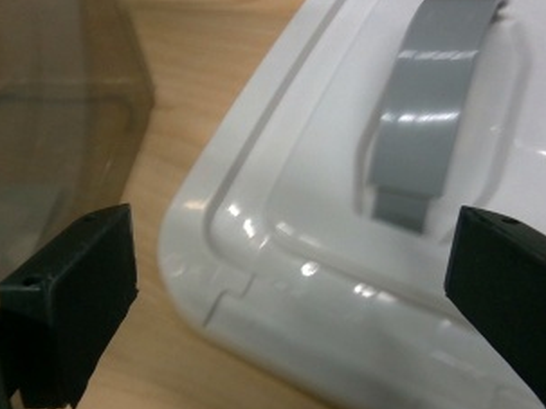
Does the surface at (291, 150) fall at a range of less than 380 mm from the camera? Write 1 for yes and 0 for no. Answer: 1
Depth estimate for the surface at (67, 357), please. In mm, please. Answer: Looks like 61 mm.
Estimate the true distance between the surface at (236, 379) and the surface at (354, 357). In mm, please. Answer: About 39 mm, straight-line.
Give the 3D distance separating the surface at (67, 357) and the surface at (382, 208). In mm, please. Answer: My estimate is 123 mm.
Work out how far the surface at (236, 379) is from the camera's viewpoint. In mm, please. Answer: Looks like 129 mm.
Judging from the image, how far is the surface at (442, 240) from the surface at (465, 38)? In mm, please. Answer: About 70 mm.
